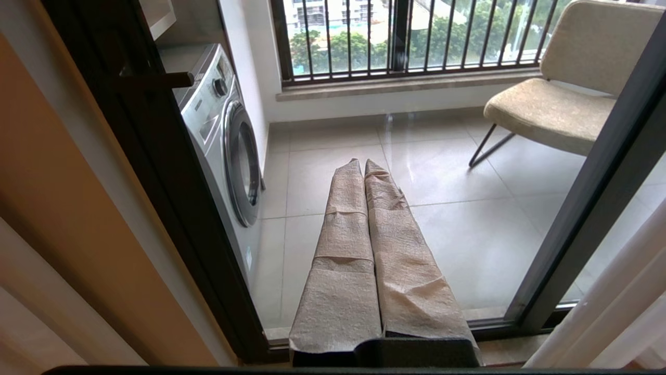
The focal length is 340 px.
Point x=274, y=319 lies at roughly 1.300 metres from the camera.
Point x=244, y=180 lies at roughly 1.291 metres from the camera.
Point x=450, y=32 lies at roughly 1.968 metres from the camera.
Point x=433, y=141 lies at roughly 2.000 metres from the camera.
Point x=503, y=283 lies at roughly 1.360 metres from the camera.
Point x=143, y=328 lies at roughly 0.799 metres from the camera.
